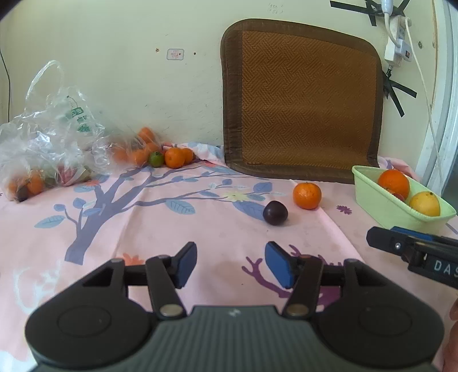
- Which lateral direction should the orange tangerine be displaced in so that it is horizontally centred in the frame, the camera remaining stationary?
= left
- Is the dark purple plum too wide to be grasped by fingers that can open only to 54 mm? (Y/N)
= N
